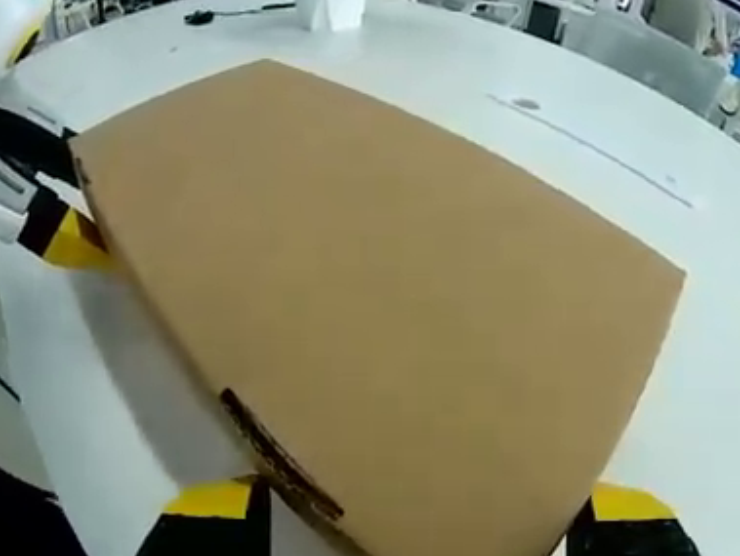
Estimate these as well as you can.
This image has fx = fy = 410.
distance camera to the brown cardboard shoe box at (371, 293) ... 12.2 centimetres.
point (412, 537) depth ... 7.6 centimetres.
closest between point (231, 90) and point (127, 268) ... Point (127, 268).
